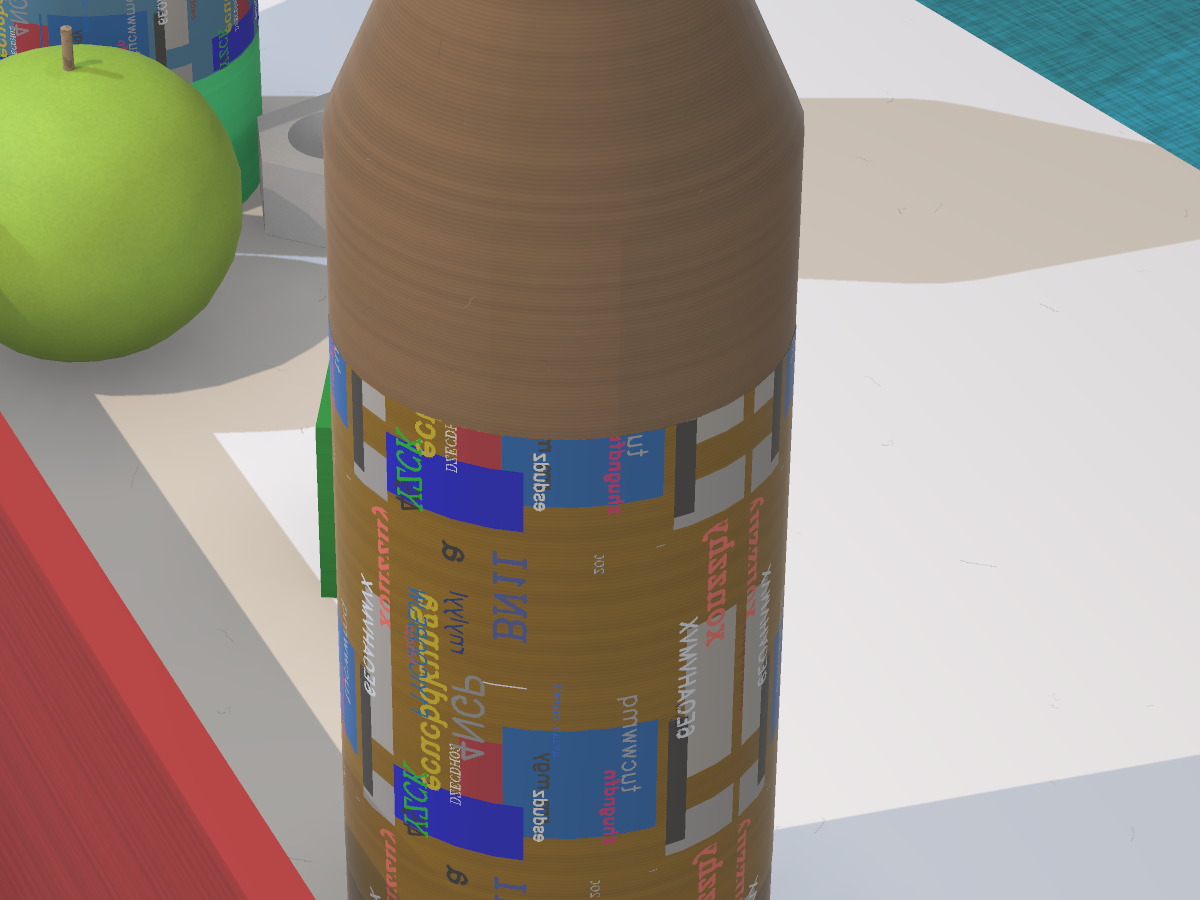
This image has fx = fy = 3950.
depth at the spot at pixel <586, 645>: 0.633 m
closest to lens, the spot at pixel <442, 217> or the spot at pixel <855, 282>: the spot at pixel <442, 217>
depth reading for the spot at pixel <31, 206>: 0.863 m
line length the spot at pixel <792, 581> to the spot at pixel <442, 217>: 0.260 m
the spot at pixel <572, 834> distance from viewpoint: 0.654 m
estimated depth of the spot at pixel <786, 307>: 0.626 m
